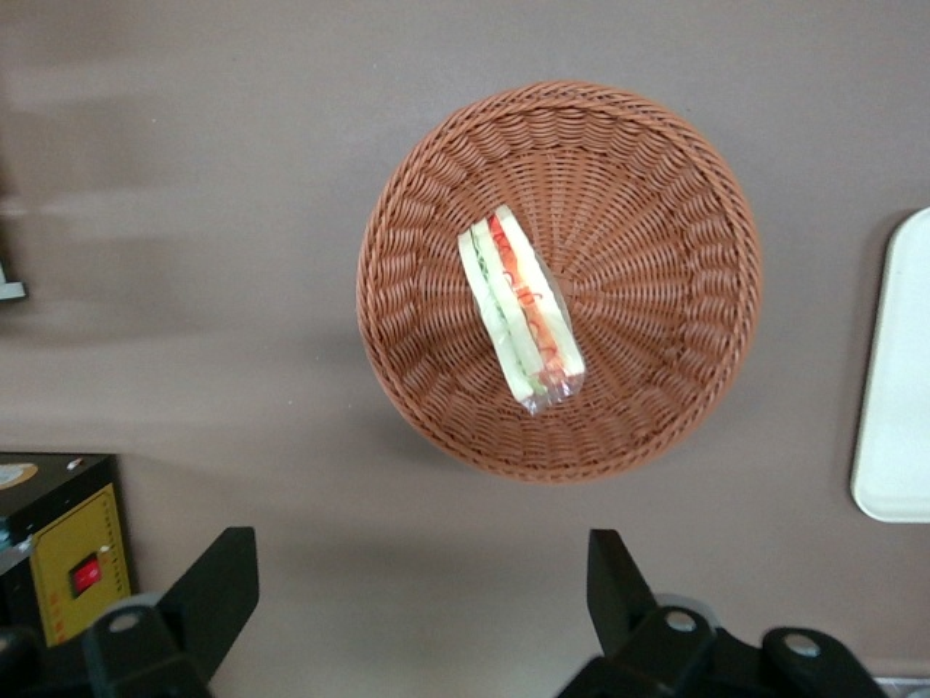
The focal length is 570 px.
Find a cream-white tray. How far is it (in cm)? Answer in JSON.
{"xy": [901, 378], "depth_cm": 46.6}
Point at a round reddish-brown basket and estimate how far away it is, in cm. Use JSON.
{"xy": [654, 218], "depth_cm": 43.3}
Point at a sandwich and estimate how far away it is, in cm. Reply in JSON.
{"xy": [522, 309], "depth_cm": 37.5}
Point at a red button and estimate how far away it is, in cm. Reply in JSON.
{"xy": [87, 576], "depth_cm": 48.3}
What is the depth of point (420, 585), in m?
0.540
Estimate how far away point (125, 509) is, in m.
0.537
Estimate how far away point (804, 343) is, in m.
0.466
